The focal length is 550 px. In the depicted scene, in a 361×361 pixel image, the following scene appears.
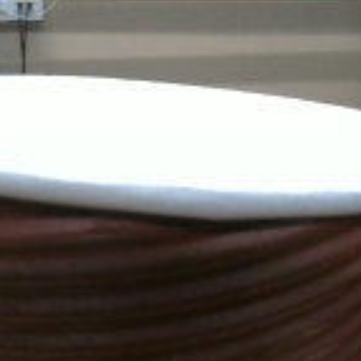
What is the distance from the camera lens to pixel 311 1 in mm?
1431

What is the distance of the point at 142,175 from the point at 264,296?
0.018 metres

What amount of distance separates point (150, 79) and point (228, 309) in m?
1.409

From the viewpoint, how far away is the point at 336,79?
1.542m

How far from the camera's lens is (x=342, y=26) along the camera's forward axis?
147.7 cm

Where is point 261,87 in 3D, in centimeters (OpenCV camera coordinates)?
(20.1, -24.2, 150.9)

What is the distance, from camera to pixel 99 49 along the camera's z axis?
137.4 cm

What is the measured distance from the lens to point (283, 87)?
152.2 centimetres

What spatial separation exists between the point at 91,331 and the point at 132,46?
138.4cm

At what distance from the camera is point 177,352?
56 mm

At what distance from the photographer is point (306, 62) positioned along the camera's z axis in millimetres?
1503

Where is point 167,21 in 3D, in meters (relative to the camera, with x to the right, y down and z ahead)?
(-0.036, -0.390, 1.380)

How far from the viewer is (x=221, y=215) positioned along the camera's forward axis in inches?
2.03

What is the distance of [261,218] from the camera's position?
2.09 inches

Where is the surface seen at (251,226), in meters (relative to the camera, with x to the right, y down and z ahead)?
(0.006, 0.004, 0.053)

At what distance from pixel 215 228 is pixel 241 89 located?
4.838 feet
